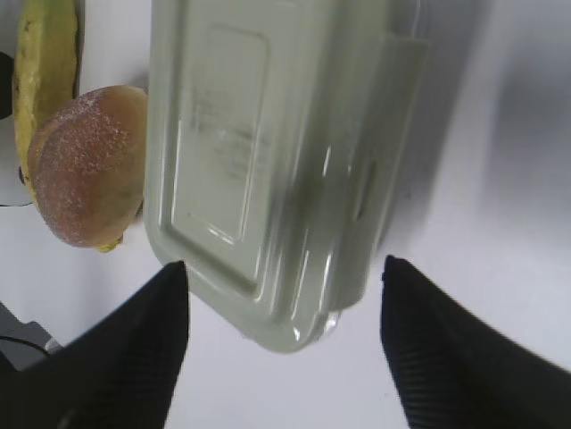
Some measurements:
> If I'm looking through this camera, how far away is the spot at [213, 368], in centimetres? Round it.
30
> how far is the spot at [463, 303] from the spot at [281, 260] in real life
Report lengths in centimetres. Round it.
8
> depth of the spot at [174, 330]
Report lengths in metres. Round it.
0.11
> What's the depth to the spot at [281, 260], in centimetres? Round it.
15
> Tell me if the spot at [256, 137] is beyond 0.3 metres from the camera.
no
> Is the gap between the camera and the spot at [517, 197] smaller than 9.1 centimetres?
no
